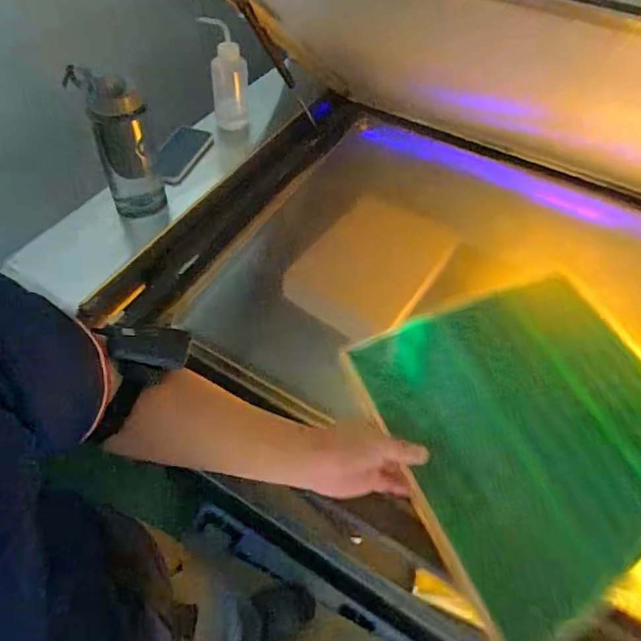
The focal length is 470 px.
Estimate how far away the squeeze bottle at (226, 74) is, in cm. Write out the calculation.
Endpoints: (218, 19), (238, 131)
Actual size ≈ 24.4 cm
Apparent size = √((238 − 218)² + (131 − 19)²) = 114 px
Depth = focal length × actual size ÷ apparent size = 470 × 24.4 ÷ 114 = 100.6 cm
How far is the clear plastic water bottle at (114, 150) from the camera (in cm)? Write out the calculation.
Endpoints: (75, 65), (142, 218)
Actual size ≈ 27.2 cm
Apparent size = √((142 − 75)² + (218 − 65)²) = 167 px
Depth = focal length × actual size ÷ apparent size = 470 × 27.2 ÷ 167 = 76.6 cm
